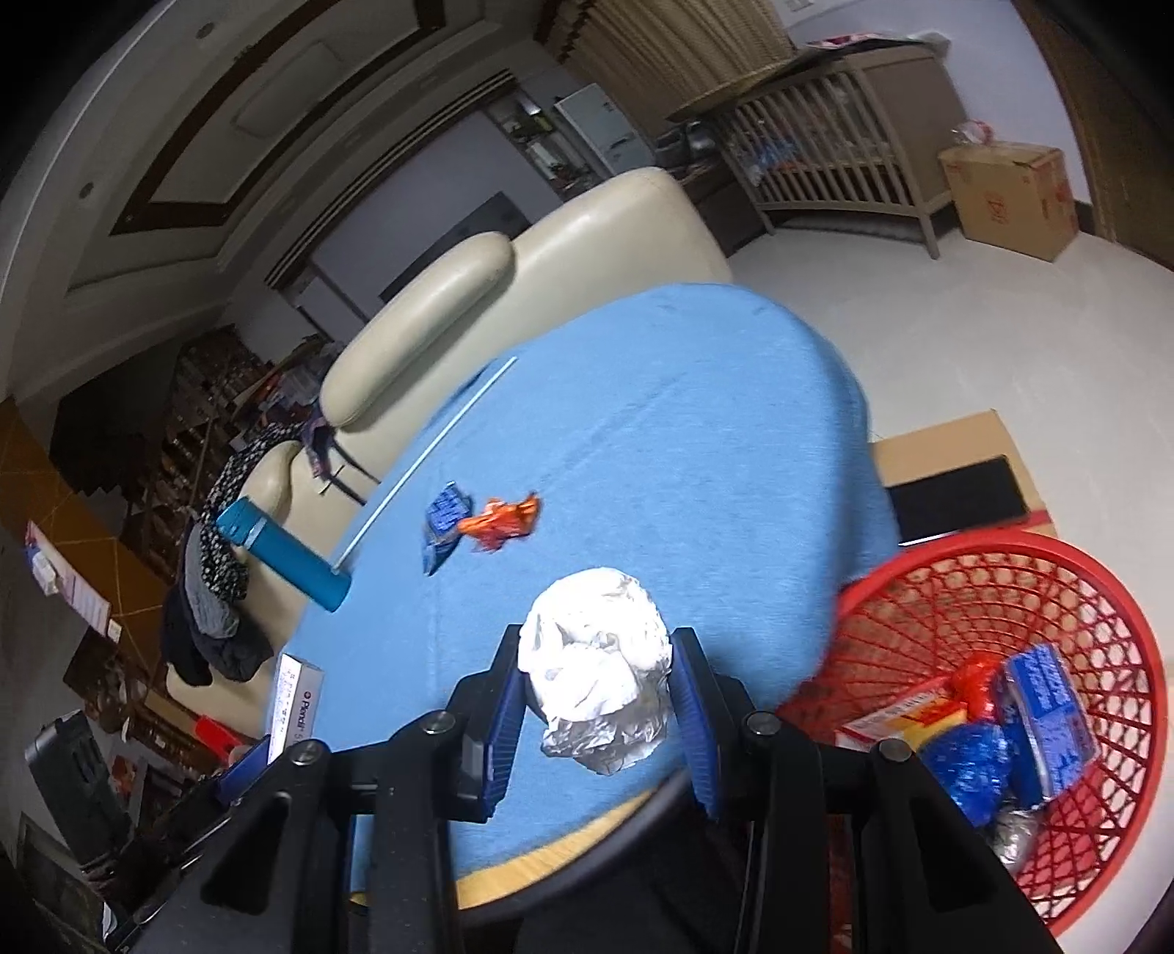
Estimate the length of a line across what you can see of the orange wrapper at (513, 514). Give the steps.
Physical size ≈ 7.1 cm
Edges: (468, 536), (539, 502)
Size in the image = sqrt((539 - 468)^2 + (536 - 502)^2) = 79 px
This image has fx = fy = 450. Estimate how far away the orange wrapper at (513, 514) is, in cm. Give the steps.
Distance from the camera = focal length * physical size / size in the image = 450 * 7.1 / 79 = 40.4 cm
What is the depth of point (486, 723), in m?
0.08
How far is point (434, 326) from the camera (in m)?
0.78
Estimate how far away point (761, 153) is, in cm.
159.5
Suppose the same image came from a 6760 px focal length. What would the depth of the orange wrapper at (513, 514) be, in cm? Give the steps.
Distance from the camera = focal length * physical size / size in the image = 6760 * 7.1 / 79 = 607.5 cm
